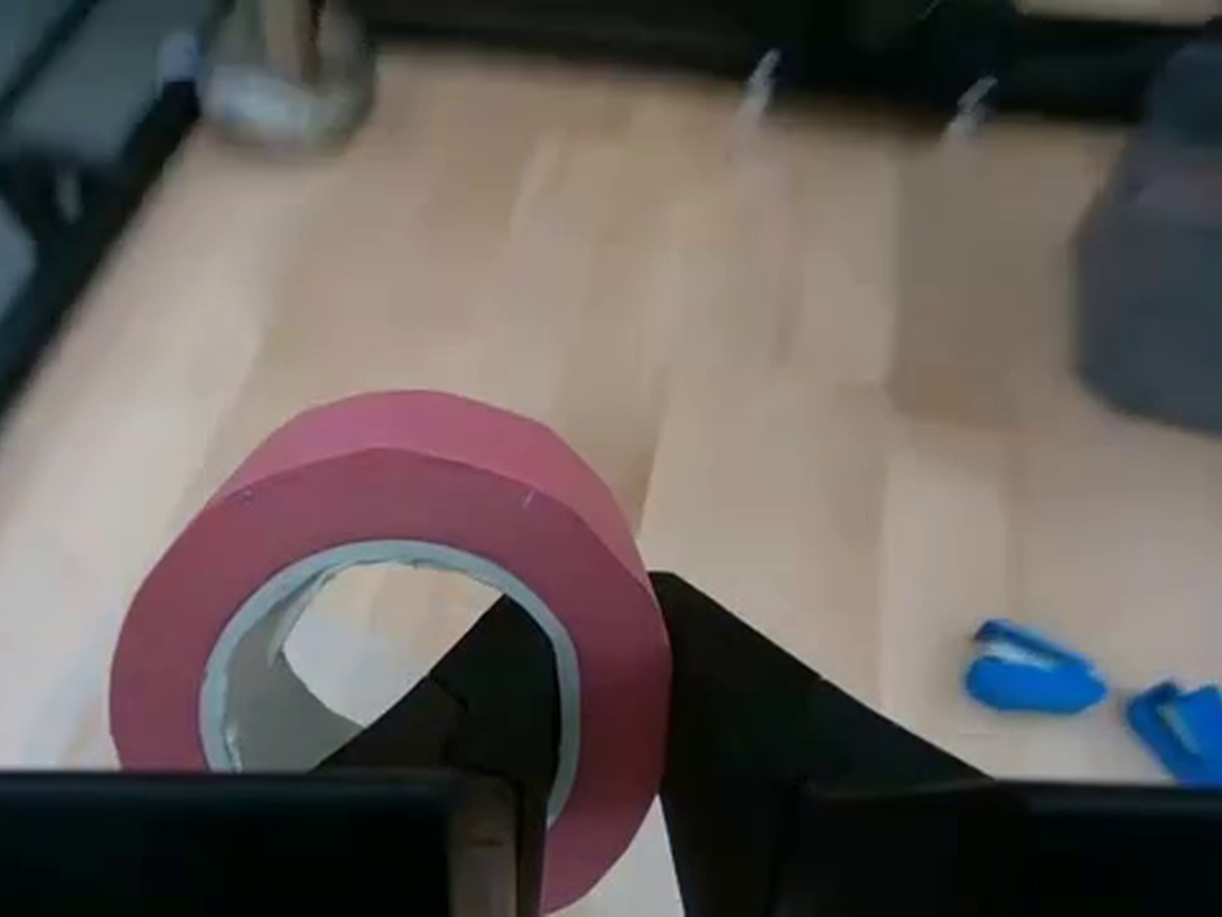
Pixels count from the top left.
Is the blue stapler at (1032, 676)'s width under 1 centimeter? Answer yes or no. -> no
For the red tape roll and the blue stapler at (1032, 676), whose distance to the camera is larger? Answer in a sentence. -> Between the red tape roll and the blue stapler at (1032, 676), the one lying at greater depth is the blue stapler.
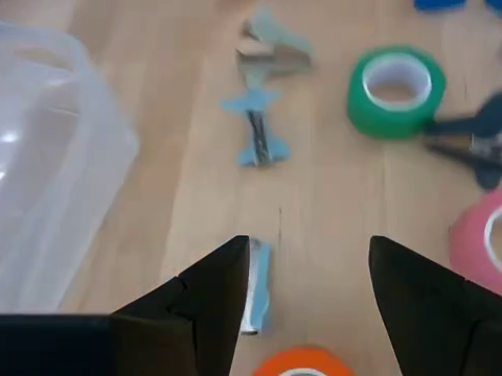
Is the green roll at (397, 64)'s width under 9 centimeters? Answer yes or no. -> yes
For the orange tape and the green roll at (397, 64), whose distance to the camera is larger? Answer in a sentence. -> Between the orange tape and the green roll at (397, 64), the one lying at greater depth is the green roll.
